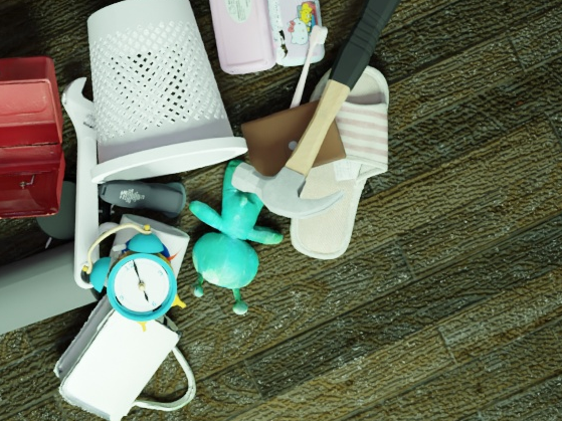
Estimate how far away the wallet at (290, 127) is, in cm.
118.6
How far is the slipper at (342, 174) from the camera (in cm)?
120.1
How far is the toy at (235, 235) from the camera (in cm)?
119.9
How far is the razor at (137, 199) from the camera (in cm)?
117.9
